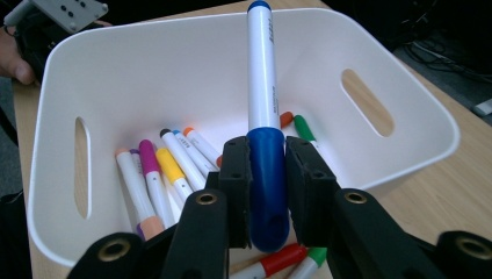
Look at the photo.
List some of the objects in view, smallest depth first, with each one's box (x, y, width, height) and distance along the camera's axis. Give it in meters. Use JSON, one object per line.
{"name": "red marker", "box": [230, 243, 78, 36], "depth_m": 0.231}
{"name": "white plastic bin", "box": [28, 9, 432, 257], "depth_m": 0.235}
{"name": "green marker", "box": [289, 248, 38, 31], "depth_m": 0.238}
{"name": "purple marker", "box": [139, 140, 37, 88], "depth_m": 0.255}
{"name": "yellow marker", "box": [155, 148, 38, 54], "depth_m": 0.269}
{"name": "purple marker", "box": [130, 149, 13, 25], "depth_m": 0.280}
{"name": "orange marker", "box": [183, 127, 39, 40], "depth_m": 0.298}
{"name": "green marker", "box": [294, 115, 25, 34], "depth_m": 0.319}
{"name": "orange marker", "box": [280, 112, 14, 17], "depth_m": 0.331}

